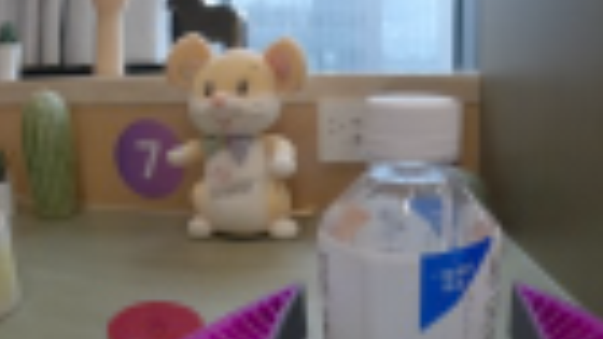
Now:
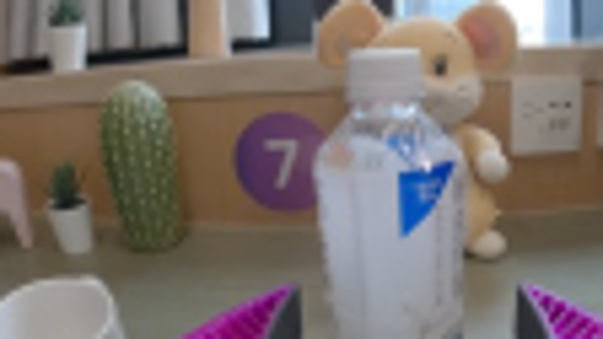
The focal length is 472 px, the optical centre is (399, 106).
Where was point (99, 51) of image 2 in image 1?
[34, 65]
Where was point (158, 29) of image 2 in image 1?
[79, 51]
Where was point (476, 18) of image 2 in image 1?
[277, 52]
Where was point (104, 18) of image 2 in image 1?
[40, 39]
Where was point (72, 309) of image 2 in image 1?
out of view
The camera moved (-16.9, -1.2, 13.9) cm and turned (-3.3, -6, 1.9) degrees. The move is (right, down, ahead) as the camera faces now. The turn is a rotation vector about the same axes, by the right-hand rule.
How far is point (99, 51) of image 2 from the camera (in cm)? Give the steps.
In image 1: (34, 65)
Lens distortion: too large to triangulate
Estimated depth ≈ 74.1 cm
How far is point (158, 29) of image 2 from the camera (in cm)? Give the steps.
In image 1: (79, 51)
Lens distortion: too large to triangulate
Estimated depth ≈ 75.6 cm
